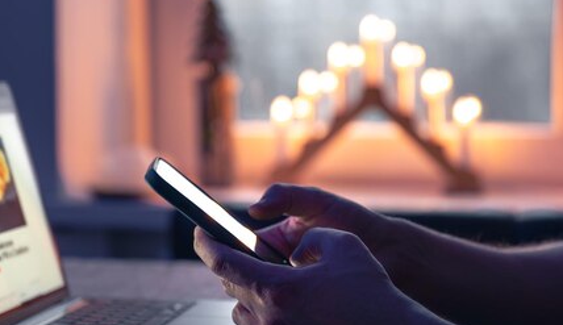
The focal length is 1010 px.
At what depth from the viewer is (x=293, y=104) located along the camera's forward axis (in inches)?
88.1

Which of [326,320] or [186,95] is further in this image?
[186,95]

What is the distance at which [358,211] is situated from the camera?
1.05 metres

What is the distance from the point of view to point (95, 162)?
2134mm

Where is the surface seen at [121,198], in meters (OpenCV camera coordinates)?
(-0.32, 0.07, 2.02)

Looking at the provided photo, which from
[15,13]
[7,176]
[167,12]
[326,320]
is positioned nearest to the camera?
[326,320]

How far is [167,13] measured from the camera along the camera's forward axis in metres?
2.29

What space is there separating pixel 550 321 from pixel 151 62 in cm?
141

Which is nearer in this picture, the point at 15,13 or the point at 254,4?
the point at 15,13

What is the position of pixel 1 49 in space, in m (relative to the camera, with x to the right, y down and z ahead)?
(-0.54, -0.22, 1.94)

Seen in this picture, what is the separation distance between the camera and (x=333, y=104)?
88.9 inches

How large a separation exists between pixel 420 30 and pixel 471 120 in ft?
0.98

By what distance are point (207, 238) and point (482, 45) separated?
5.04ft

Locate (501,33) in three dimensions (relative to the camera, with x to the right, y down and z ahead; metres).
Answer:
(0.48, -0.28, 2.21)

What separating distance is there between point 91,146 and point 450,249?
1.20 m

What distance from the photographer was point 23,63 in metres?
1.95

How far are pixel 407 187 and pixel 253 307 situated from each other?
143 centimetres

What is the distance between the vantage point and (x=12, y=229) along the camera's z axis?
3.34 feet

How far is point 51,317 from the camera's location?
3.27 ft

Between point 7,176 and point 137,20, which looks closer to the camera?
point 7,176

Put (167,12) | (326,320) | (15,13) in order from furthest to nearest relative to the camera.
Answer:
(167,12)
(15,13)
(326,320)

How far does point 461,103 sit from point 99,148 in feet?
2.49

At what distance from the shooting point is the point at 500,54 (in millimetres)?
2209
